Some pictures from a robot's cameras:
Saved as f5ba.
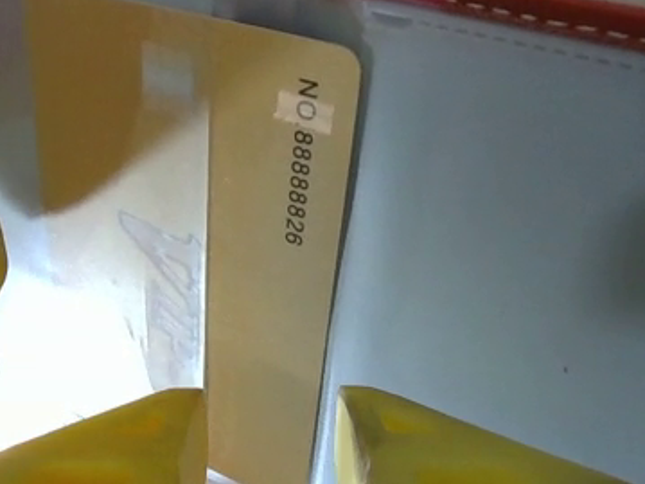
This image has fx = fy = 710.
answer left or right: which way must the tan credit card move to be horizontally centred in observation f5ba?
Right
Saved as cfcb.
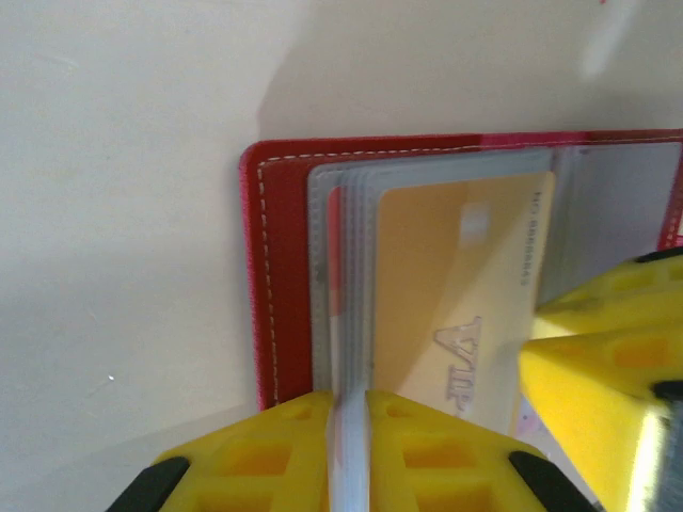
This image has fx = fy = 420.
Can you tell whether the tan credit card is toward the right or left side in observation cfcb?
Right
